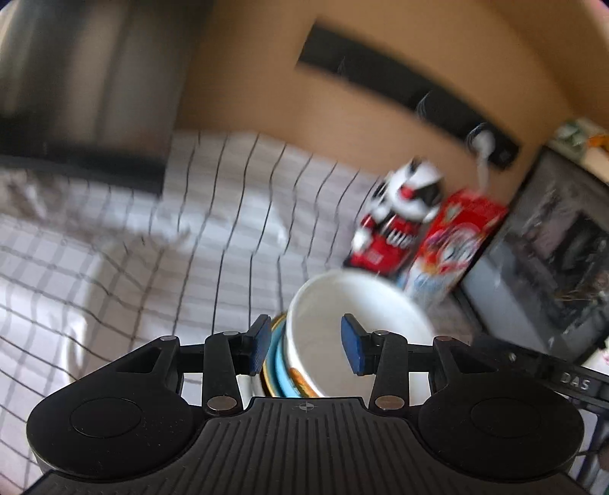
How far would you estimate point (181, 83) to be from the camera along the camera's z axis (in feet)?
0.93

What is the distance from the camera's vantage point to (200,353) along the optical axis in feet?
0.29

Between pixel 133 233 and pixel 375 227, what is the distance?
15.12 inches

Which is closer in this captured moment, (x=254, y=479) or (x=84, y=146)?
(x=254, y=479)

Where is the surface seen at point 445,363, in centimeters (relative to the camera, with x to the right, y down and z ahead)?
(4.3, 3.4, 7.4)

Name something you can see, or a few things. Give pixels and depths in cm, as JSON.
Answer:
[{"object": "tan wall", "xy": [267, 76], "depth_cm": 38.9}]

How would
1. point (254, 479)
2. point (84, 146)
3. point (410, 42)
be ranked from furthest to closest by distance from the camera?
point (410, 42), point (84, 146), point (254, 479)

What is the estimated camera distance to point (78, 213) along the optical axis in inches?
14.36

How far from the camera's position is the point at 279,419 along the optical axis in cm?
5.5

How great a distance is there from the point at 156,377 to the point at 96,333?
0.27m

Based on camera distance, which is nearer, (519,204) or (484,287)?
(519,204)

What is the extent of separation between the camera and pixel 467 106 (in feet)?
1.38

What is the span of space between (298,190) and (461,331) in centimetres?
44.4

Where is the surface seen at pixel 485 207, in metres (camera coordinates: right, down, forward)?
(0.335, -0.082, 0.451)

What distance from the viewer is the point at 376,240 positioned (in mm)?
461

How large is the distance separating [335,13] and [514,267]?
57.4 cm

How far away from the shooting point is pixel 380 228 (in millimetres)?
452

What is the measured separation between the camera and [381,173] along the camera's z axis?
515 mm
